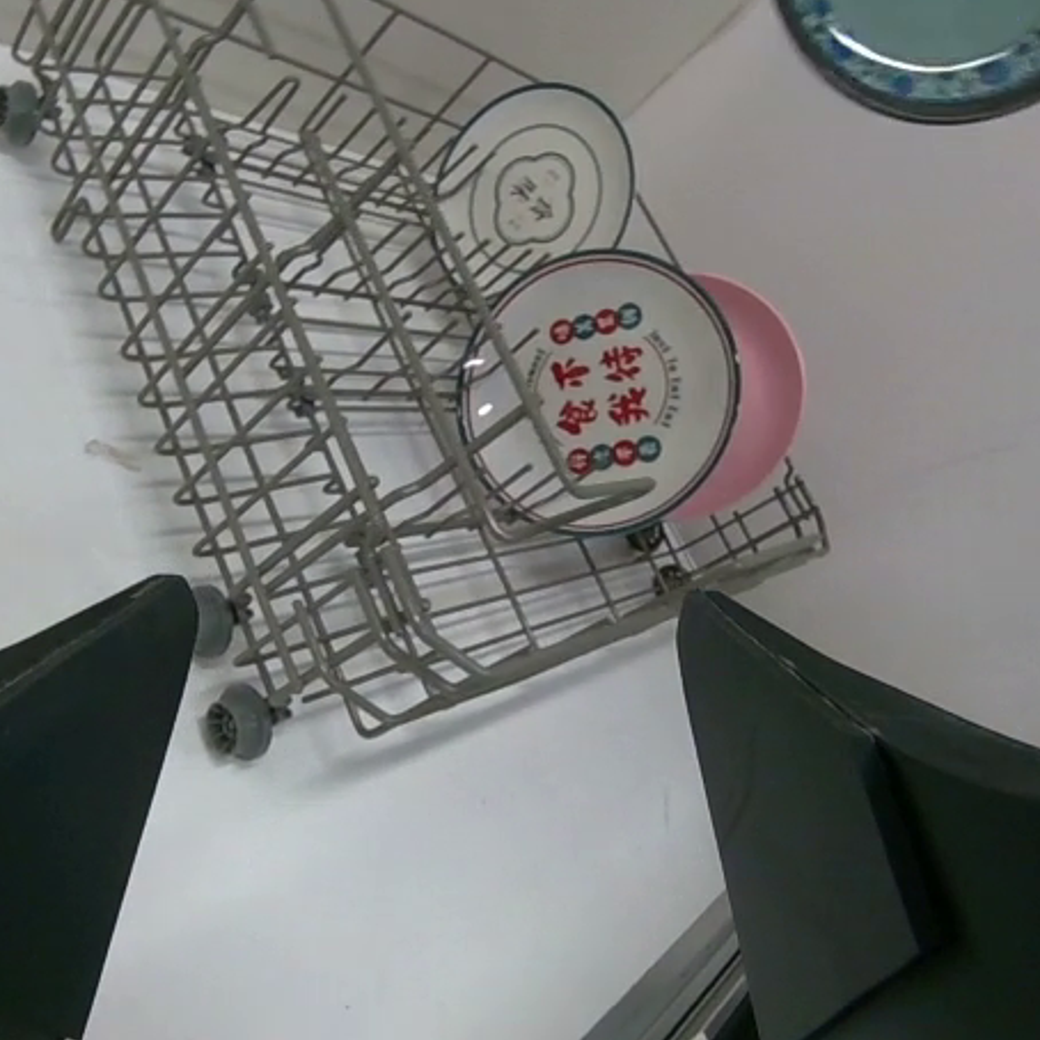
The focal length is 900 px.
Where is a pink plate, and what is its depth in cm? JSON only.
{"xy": [759, 390], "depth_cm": 69.6}
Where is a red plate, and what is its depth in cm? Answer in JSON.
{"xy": [608, 395], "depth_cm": 62.8}
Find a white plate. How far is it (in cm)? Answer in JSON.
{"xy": [537, 175], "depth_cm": 71.4}
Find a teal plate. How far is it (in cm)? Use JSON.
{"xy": [940, 24], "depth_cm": 33.9}
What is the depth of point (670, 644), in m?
0.773
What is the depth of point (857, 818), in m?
0.081
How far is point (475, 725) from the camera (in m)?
0.562
